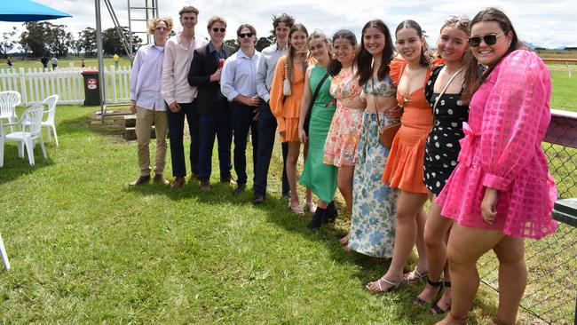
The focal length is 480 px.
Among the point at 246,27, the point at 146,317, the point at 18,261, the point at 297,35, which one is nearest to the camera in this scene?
the point at 146,317

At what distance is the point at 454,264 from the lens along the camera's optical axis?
2.44 meters

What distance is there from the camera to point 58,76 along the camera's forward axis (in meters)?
14.7

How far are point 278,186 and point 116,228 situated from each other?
2.17 m

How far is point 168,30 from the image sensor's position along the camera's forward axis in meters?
5.68

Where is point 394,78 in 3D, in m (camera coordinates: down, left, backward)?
(-0.58, -0.73, -3.33)

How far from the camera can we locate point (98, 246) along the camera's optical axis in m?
3.98

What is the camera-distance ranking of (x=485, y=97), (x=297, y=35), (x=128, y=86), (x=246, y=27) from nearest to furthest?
(x=485, y=97) < (x=297, y=35) < (x=246, y=27) < (x=128, y=86)

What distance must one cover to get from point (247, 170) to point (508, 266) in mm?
4527

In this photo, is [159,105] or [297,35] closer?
[297,35]

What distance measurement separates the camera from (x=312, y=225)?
14.7 feet

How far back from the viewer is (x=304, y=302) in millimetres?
3189

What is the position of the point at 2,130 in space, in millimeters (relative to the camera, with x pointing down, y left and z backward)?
(-457, 4040, -6789)

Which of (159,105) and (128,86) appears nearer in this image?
(159,105)

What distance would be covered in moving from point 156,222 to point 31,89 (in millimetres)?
12104

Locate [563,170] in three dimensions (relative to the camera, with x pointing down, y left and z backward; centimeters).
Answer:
(11, -387, -678)

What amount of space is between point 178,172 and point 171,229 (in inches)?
57.0

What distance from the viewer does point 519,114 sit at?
1915 mm

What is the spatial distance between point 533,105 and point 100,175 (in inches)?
219

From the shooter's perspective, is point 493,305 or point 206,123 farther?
point 206,123

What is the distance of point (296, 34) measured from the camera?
14.4ft

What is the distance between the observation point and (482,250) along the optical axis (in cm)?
229

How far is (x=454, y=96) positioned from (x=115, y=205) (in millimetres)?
3788
